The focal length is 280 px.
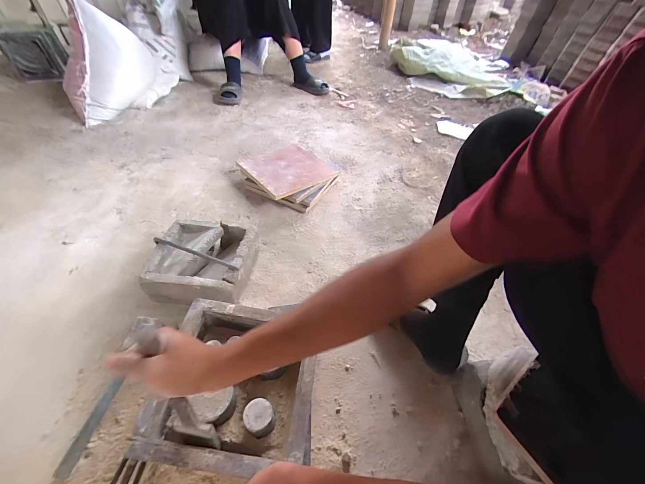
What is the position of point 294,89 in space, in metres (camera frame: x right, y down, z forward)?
(-0.152, -0.842, 1.557)

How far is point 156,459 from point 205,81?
5.377 ft

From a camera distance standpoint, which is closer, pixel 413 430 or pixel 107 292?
pixel 413 430

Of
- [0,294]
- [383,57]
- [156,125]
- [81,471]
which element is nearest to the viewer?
[81,471]

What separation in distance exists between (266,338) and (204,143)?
0.992 meters

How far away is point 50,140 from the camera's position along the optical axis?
1.039m

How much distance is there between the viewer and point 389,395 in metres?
0.582

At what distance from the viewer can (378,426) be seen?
1.792 ft

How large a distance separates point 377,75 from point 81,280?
2041 mm

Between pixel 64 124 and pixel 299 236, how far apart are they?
3.510ft

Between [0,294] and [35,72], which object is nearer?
[0,294]

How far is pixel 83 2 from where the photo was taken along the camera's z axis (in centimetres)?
96.2

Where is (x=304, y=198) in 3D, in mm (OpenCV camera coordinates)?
(-56, -138, 894)

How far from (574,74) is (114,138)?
104.84 inches

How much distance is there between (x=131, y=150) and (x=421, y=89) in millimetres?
1685

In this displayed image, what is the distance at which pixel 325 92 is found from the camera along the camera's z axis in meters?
1.583

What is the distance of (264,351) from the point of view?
1.061 ft

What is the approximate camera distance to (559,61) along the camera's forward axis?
6.619 feet

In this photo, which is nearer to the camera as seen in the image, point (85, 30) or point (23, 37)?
point (85, 30)

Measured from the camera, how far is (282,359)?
1.097 feet

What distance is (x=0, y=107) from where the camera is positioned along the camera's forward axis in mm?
1183

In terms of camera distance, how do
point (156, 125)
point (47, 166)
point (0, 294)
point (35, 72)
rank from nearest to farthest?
point (0, 294)
point (47, 166)
point (156, 125)
point (35, 72)

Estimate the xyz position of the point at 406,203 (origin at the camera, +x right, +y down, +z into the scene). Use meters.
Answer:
(0.294, -0.137, 0.986)
